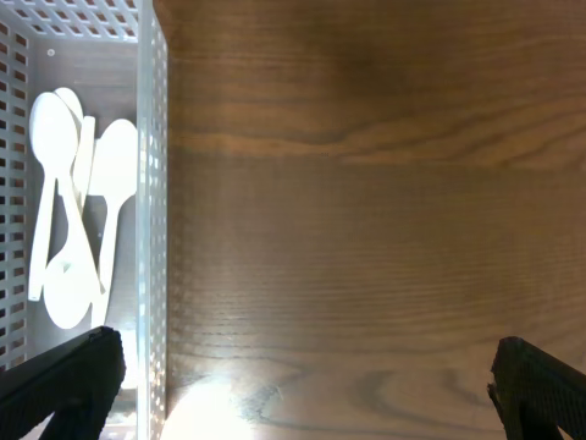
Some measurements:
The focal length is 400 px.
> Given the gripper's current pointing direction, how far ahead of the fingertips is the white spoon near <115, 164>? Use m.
0.230
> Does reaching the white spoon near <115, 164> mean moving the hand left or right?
left
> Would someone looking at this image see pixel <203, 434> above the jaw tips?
no
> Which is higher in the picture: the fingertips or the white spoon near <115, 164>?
the white spoon near <115, 164>
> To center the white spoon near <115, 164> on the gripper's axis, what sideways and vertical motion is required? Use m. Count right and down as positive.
(-0.153, 0.020)
